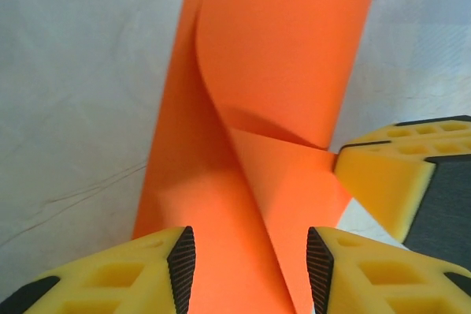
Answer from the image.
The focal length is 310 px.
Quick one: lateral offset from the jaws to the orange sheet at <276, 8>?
0.9cm to the right
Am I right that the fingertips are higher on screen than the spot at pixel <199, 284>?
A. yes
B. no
A. yes
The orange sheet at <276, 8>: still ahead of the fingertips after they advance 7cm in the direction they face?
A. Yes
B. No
B. No
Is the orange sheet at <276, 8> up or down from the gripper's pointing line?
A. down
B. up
B. up
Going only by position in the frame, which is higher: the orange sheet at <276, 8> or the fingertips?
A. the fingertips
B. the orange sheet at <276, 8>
B. the orange sheet at <276, 8>
